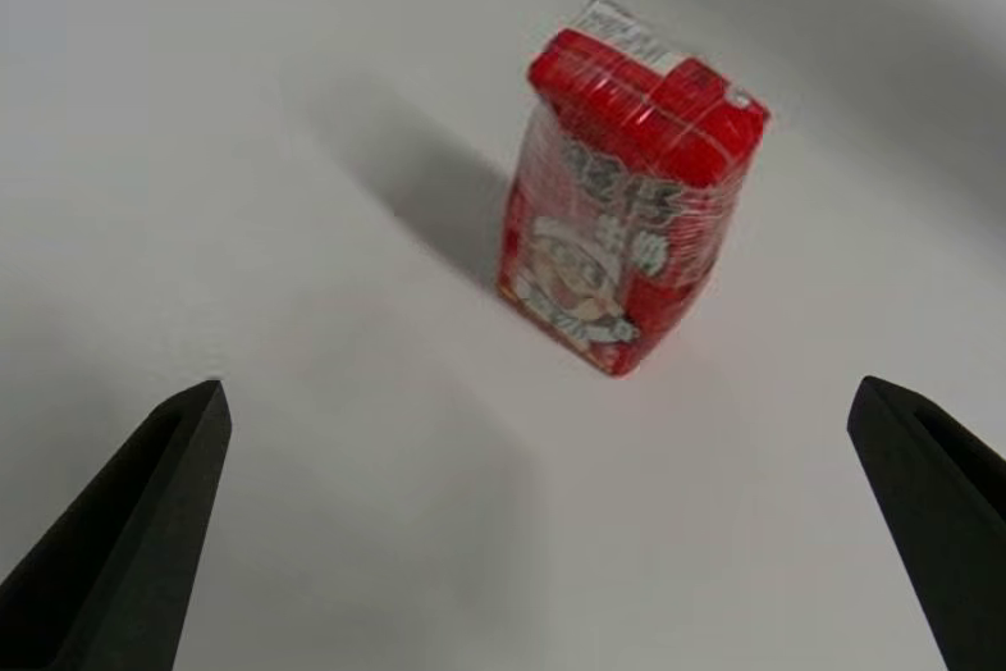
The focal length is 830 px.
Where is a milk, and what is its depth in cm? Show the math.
Position in the image: (626, 187)
Edge pixels: (524, 135), (716, 258)
Span in pixels = √((716 - 524)² + (258 - 135)²) = 228 px
Physical span ≈ 5.3 cm
Depth = focal length · physical span / span in pixels = 830 · 5.3 / 228 = 19.3 cm
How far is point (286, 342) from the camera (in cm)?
24.7
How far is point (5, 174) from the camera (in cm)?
27.0
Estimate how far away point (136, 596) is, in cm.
8.5
